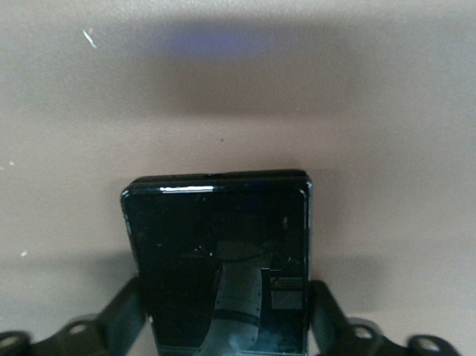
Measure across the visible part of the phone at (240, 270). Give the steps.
True size ≈ 7.0 cm
Endpoints: (138, 274), (309, 268)
Apparent size = sqrt((309 - 138)^2 + (274 - 268)^2) = 171 px
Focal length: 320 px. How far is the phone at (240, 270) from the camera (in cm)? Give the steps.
Depth = focal length * true size / apparent size = 320 * 7.0 / 171 = 13.1 cm
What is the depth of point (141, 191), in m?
0.12
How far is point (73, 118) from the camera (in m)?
0.11
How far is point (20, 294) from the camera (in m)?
0.15
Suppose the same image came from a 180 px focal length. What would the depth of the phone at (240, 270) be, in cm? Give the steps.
Depth = focal length * true size / apparent size = 180 * 7.0 / 171 = 7.4 cm
